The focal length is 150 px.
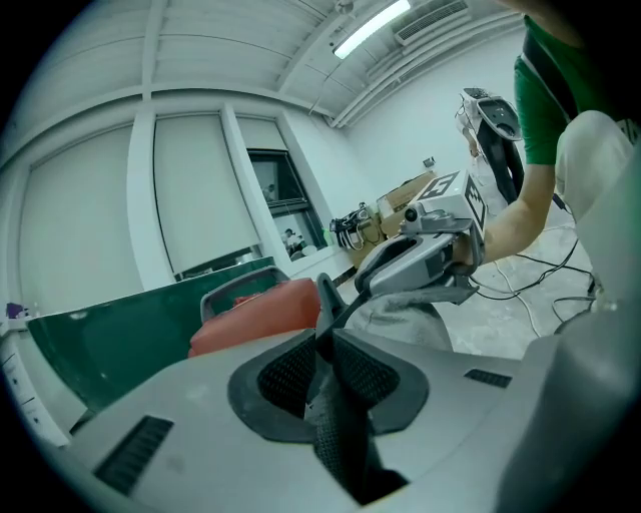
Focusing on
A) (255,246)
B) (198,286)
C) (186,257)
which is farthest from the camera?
(255,246)

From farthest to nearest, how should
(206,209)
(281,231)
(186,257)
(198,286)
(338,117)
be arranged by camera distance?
(338,117)
(281,231)
(206,209)
(186,257)
(198,286)

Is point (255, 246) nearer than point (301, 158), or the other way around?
point (255, 246)

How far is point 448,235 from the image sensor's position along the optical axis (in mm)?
132

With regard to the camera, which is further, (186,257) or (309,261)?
(309,261)

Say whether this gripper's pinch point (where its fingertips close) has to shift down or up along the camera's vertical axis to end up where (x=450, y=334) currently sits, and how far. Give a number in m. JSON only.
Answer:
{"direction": "down", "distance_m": 0.230}

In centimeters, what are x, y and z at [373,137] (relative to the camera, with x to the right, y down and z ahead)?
(88.7, -213.5, 228.8)

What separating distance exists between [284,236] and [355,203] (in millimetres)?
1136

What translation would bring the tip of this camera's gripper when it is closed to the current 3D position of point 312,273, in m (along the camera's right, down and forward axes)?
(-0.116, 0.122, 1.316)

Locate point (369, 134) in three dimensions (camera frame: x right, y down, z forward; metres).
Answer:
(0.824, -2.217, 2.305)

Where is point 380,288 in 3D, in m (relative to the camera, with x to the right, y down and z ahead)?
(0.050, 0.030, 0.130)

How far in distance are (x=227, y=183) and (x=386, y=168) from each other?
2466 mm

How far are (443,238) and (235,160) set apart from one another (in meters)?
1.756

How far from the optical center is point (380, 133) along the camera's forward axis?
218.6 cm

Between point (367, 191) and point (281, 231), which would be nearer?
point (281, 231)

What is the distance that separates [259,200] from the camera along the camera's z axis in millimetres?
1243

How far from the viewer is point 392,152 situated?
2201 millimetres

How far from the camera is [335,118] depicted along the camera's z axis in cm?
229.3

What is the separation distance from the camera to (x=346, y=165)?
2.256 m

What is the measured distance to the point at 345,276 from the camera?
1.679 metres

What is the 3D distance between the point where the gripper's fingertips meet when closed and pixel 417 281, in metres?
0.088

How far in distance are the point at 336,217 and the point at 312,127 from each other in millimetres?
1632

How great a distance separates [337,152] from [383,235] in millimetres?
1768

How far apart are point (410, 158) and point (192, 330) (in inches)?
121.09

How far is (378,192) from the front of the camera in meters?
2.617

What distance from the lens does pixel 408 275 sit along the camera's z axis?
12.9 centimetres

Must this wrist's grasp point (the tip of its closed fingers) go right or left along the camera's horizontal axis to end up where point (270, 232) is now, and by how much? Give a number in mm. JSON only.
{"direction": "left", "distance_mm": 468}
